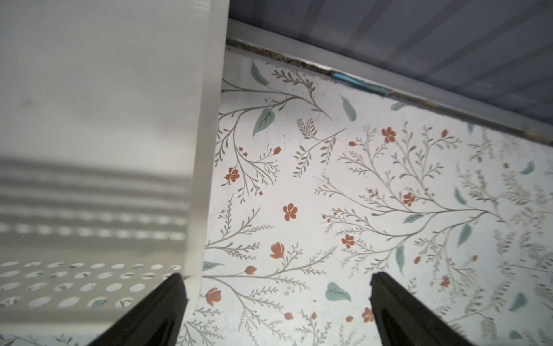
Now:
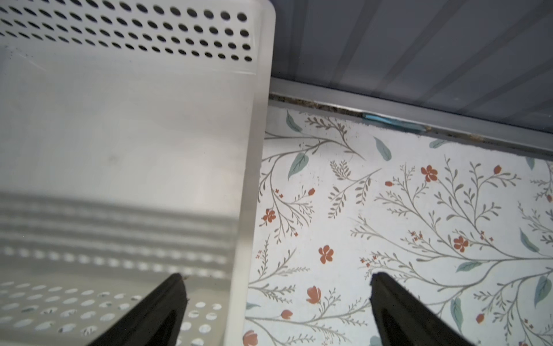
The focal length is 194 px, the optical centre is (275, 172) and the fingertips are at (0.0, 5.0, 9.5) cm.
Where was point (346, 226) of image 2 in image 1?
[310, 184]
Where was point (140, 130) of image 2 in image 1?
[66, 71]
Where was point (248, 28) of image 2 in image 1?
out of view
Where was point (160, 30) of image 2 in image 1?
out of view
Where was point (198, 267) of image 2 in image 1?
[154, 230]
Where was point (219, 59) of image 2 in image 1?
out of view
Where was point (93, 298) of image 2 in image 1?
[17, 269]
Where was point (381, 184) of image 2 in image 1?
[345, 144]
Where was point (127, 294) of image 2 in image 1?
[65, 262]
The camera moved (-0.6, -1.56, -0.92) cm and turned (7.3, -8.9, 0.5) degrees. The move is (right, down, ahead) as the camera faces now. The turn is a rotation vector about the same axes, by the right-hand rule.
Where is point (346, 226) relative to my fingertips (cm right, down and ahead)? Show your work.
In image 1: (310, 184)
Lens distortion: small, but non-square pixels can throw off triangulation
Depth ≈ 20.9 cm
Right of the camera ≈ 7.6 cm
Down from the camera ≈ 5.4 cm
Offset = (right, down, depth) − fingertips = (7.6, 5.4, 20.9) − (0.0, 5.0, 9.5) = (7.6, 0.4, 11.4) cm
Between the fingers? no
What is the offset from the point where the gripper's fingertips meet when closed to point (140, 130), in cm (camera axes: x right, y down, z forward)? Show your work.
In image 1: (66, 71)
Lens distortion: small, but non-square pixels can throw off triangulation
Depth ≈ 22.0 cm
Right of the camera ≈ -15.3 cm
Down from the camera ≈ -4.4 cm
Offset = (right, down, depth) − fingertips = (-15.3, -4.4, 22.0) − (0.0, 5.0, 9.5) = (-15.3, -9.4, 12.5) cm
Between the fingers? no
